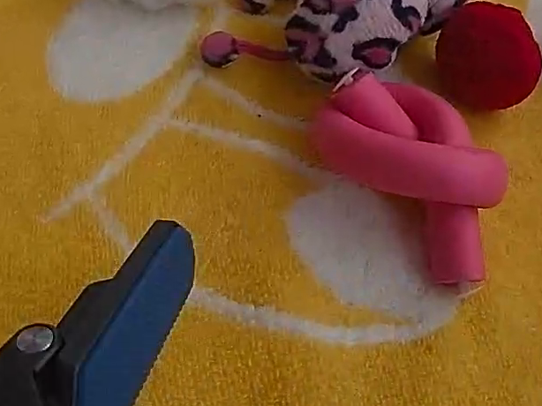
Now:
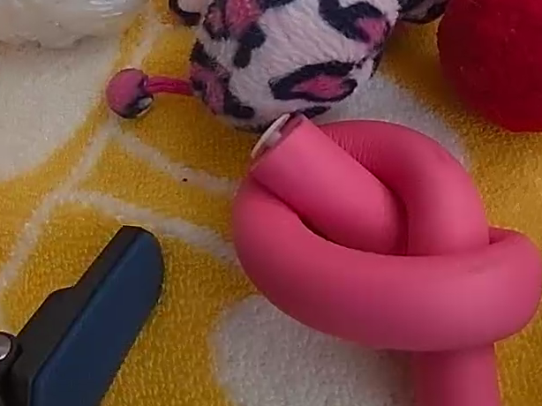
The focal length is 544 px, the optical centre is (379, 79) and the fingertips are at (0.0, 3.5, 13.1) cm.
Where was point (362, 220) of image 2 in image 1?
[401, 129]
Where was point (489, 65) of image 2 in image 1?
[473, 60]
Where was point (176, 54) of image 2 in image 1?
[259, 27]
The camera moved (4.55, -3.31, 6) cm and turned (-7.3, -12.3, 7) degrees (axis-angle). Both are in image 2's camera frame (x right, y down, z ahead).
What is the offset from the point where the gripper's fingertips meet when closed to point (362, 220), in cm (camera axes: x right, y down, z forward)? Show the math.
In image 1: (401, 129)
Lens distortion: small
With the camera's turn undone = (401, 129) rotated by (7.3, 12.3, -7) degrees = (522, 49)
Disparity in y = 49 - 220 = -171 px
Pixels from centre = 49 - 79 = -30 px
Depth = (focal length · move down - pixels from centre · move ahead) / disparity = (544 · (-3.31) - (-30) · 6) / (-171) = (-1800.64 - (-180)) / (-171) = -1620.64 / (-171) = 9.5 cm
Right of the camera = (x - centre x) · depth / focal length = (362 - 379) · 9.5 / 544 = -0.3 cm
Down from the camera = (y - centre y) · depth / focal length = (220 - 79) · 9.5 / 544 = 2.5 cm
Offset = (right, down, depth) - fingertips = (-0.3, 2.5, 9.5) - (0.0, 3.5, 13.1) = (-0.3, -1.0, -3.6) cm
Between the fingers? no
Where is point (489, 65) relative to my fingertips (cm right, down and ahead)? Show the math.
In image 1: (473, 60)
Lens distortion: small
With the camera's turn undone = (473, 60) rotated by (7.3, 12.3, -7) degrees = (594, -33)
Disparity in x = 594 - 489 = 105 px
Pixels from centre = 594 - 379 = 215 px
Depth = (focal length · move right - pixels from centre · move ahead) / disparity = (544 · 4.55 - 215 · 6) / 105 = (2475.2 - 1290) / 105 = 1185.2 / 105 = 11.3 cm
Right of the camera = (x - centre x) · depth / focal length = (489 - 379) · 11.3 / 544 = 2.3 cm
Down from the camera = (y - centre y) · depth / focal length = (65 - 79) · 11.3 / 544 = -0.3 cm
Offset = (right, down, depth) - fingertips = (2.3, -0.3, 11.3) - (0.0, 3.5, 13.1) = (2.3, -3.8, -1.8) cm
Between the fingers? no
